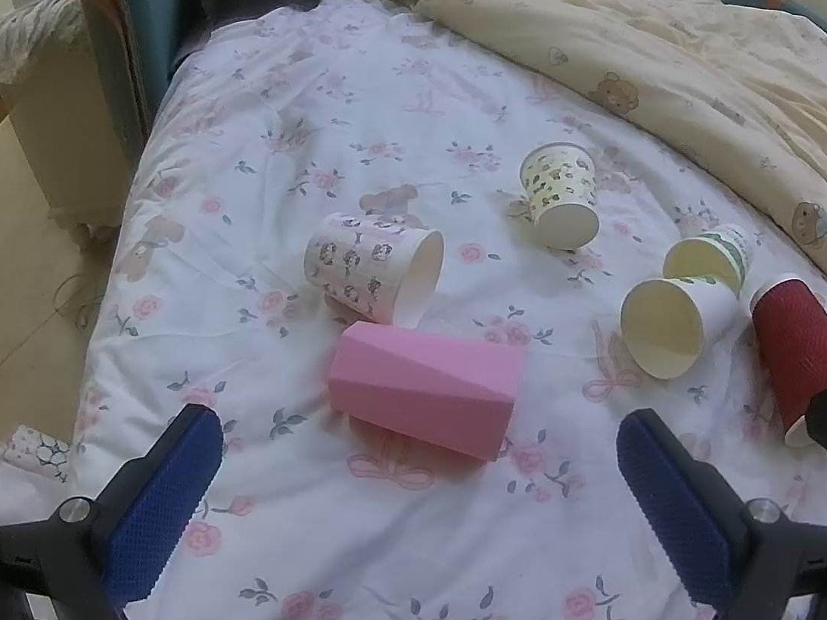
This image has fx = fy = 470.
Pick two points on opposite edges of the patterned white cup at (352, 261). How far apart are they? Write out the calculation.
Actual size ≈ 9.1 cm
Endpoints: (306, 248), (436, 285)
Apparent size = √((436 - 306)² + (285 - 248)²) = 135 px
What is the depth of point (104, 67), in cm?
40.8
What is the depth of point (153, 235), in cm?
31.2
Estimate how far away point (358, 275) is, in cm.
27.6
